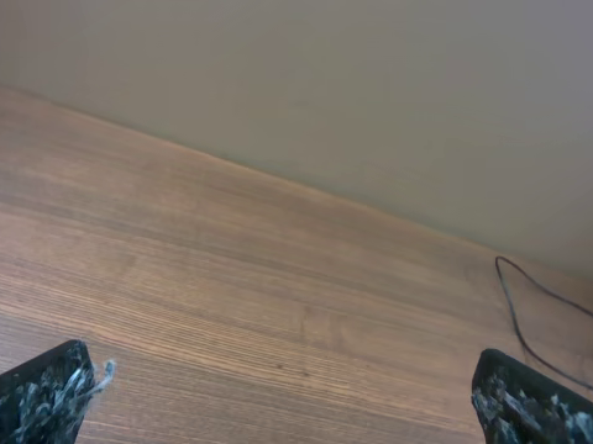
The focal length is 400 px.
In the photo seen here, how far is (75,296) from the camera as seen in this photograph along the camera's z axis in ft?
1.000

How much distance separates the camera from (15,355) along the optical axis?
24.9cm

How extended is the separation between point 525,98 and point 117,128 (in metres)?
0.600

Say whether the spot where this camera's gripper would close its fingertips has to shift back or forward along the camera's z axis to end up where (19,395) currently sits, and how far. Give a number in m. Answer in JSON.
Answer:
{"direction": "back", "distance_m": 0.027}

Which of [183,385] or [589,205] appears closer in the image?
[183,385]

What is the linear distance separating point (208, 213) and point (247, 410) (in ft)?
0.816

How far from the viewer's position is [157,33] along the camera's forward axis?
53.9 cm

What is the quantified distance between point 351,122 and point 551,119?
11.95 inches

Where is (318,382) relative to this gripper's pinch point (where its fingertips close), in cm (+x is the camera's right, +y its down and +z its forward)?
(2.0, 9.5, 22.4)

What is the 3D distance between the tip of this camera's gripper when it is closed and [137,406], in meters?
0.203

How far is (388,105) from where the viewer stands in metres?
0.596

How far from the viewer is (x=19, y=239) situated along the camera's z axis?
332 millimetres

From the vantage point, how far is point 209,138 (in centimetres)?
61.5

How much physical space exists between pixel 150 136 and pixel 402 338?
450 millimetres

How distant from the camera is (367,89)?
0.584 m

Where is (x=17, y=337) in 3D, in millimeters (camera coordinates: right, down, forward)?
(-185, 77, 260)

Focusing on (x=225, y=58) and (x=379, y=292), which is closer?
(x=379, y=292)

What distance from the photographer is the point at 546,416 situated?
0.071 m

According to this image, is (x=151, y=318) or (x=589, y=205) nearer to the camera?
(x=151, y=318)

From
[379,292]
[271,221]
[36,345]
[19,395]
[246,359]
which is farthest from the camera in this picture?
[271,221]

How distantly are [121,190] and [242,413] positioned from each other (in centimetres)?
29.1

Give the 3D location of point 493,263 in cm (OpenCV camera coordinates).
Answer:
(31.7, 6.7, 64.9)

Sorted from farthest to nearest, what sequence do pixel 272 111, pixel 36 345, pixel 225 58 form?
pixel 272 111, pixel 225 58, pixel 36 345

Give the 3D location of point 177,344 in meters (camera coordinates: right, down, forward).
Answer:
(-0.091, 0.093, 0.302)

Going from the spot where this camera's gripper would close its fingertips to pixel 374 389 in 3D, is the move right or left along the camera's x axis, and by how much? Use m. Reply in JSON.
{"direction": "right", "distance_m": 0.068}

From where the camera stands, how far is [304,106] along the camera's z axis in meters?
0.594

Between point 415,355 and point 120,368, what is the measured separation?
10.47 inches
